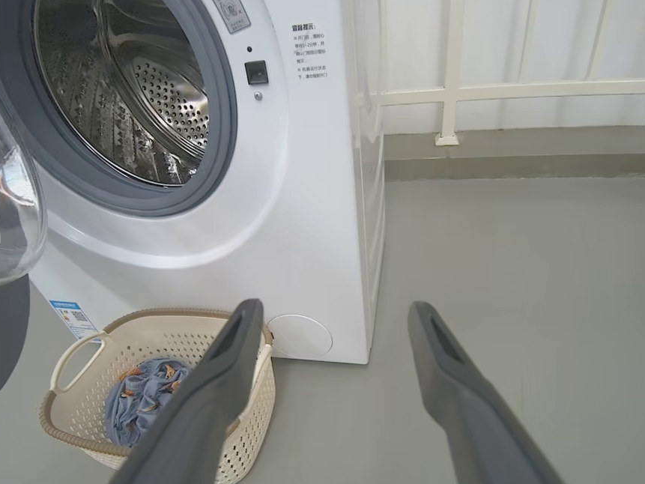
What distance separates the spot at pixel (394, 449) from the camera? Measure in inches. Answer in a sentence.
The distance between the lens and the spot at pixel (394, 449) is 18.9in.

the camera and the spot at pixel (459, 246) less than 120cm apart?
Yes.

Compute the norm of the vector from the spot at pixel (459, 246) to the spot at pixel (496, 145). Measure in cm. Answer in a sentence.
The distance of the spot at pixel (459, 246) from the spot at pixel (496, 145) is about 44.5cm.

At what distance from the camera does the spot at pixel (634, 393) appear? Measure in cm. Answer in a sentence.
The distance between the lens and the spot at pixel (634, 393) is 49.6cm.

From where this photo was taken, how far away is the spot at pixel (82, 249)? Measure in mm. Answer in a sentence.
In this image, the depth of the spot at pixel (82, 249) is roughly 540mm.

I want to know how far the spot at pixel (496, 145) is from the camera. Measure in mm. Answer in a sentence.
From the viewpoint of this photo, the spot at pixel (496, 145) is 1105mm away.

